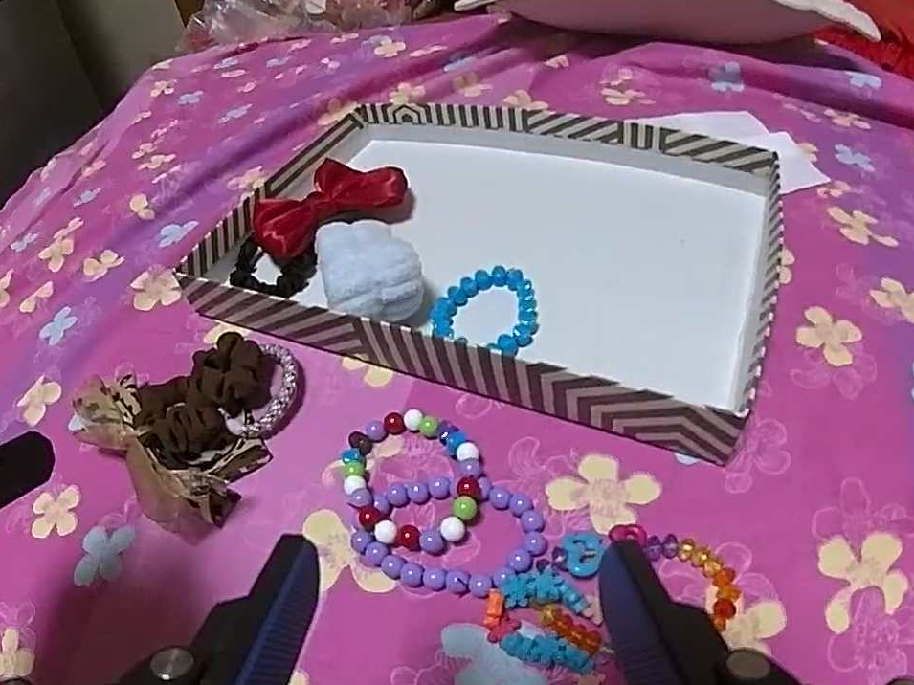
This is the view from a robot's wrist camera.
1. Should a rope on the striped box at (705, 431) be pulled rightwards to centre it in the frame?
no
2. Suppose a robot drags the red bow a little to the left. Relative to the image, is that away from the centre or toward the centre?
away from the centre
